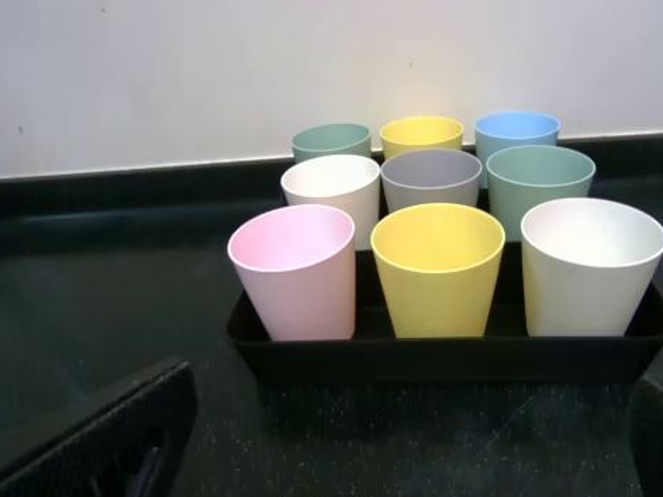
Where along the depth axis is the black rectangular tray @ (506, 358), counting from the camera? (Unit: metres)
About 0.27 metres from the camera.
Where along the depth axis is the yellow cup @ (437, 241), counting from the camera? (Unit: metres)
About 0.31 metres from the camera.
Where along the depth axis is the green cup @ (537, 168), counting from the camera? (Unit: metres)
About 0.38 metres from the camera.
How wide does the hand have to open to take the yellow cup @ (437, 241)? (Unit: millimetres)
69 millimetres or so.
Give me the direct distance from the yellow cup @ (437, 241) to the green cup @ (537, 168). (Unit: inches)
Approximately 5 inches.
